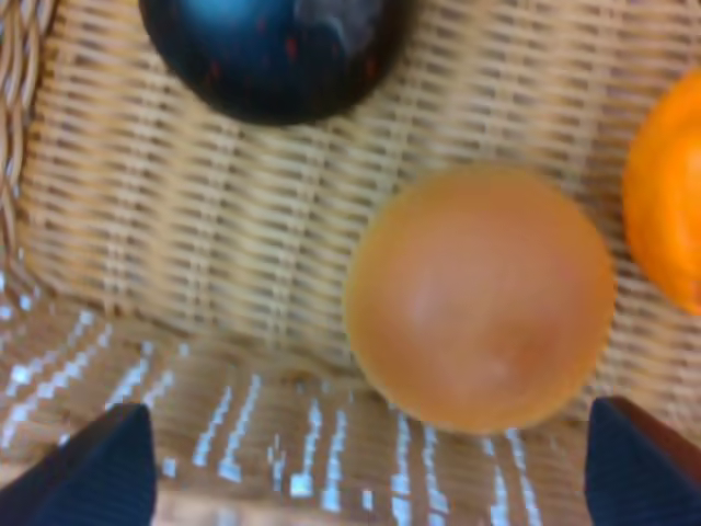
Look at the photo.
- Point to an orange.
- (668, 209)
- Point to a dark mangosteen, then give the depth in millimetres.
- (275, 56), 137 mm
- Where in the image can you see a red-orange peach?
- (482, 297)
